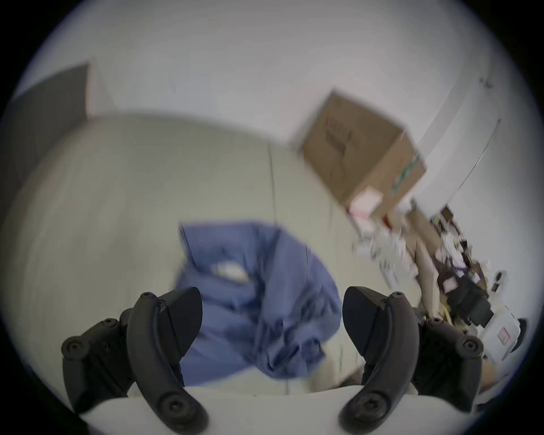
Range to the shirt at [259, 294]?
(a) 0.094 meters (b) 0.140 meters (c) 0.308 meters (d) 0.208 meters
(c) 0.308 meters

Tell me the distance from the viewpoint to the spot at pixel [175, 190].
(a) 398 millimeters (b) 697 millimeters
(a) 398 millimeters

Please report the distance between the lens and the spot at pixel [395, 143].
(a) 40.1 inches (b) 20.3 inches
(b) 20.3 inches

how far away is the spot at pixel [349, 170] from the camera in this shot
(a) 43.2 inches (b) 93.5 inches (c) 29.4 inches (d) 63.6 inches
(c) 29.4 inches

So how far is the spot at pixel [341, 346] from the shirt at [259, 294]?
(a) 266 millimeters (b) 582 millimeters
(a) 266 millimeters

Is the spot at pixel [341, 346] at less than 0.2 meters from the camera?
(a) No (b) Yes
(a) No

